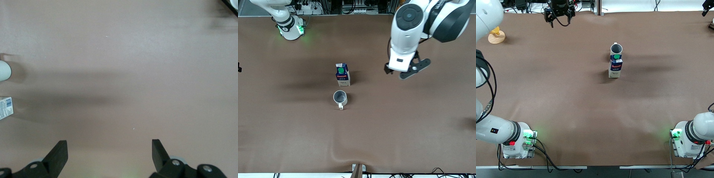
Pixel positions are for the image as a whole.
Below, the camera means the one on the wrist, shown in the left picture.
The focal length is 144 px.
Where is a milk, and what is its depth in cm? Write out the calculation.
Pixel: (5, 107)
Endpoints: (6, 96), (6, 116)
Apparent size = 116 − 96 = 20 px
Real size ≈ 7.8 cm
Depth = focal length × real size / apparent size = 144 × 7.8 / 20 = 56.2 cm
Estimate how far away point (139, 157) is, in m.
0.622
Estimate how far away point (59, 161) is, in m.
0.129
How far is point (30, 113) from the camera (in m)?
0.595
